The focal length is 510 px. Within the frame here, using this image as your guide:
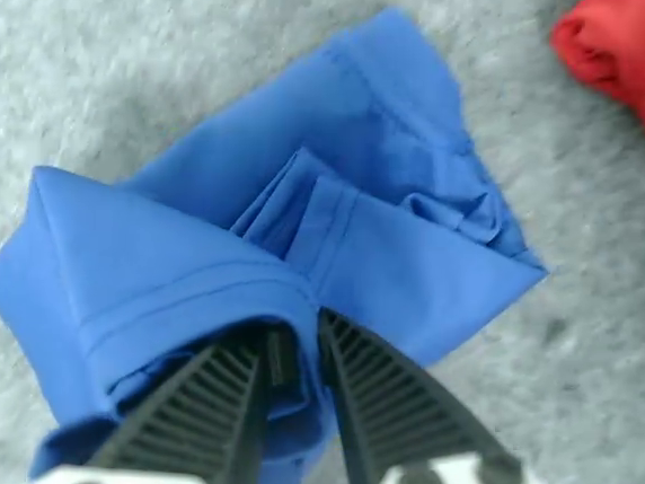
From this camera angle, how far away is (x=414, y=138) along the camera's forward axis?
18.5 centimetres

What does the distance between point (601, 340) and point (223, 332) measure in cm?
16.6

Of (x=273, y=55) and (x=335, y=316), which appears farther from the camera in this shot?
(x=273, y=55)

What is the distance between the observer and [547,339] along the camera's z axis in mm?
206

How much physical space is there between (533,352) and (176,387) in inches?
6.24

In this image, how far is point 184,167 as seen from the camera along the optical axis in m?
0.185

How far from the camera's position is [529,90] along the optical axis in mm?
207

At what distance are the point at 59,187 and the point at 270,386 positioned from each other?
2.87 inches

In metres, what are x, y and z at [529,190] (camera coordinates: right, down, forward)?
(0.085, -0.021, 0.207)

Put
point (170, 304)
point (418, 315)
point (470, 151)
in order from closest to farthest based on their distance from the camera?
point (170, 304)
point (418, 315)
point (470, 151)

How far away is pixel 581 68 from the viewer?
0.195 meters

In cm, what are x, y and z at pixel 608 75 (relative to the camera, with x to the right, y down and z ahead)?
(10.8, -6.3, 19.1)

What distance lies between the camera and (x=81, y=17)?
208 mm

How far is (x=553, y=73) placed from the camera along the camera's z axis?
0.207 metres

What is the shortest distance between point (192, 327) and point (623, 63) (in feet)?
0.562

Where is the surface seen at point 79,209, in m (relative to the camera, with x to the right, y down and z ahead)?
(-0.059, -0.008, 0.126)

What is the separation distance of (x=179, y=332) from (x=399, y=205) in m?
0.101

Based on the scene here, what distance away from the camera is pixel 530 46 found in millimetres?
207

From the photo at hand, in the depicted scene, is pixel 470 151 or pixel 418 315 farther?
pixel 470 151

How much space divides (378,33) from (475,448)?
0.144m

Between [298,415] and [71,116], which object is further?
[71,116]

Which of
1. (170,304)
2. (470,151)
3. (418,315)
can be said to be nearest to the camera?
(170,304)

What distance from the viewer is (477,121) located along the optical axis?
207 millimetres
